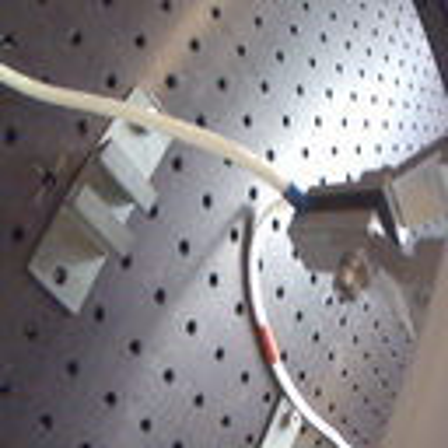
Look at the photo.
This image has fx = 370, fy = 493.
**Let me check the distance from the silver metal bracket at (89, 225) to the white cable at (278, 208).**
0.121 meters.

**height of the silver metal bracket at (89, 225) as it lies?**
0.028 meters.

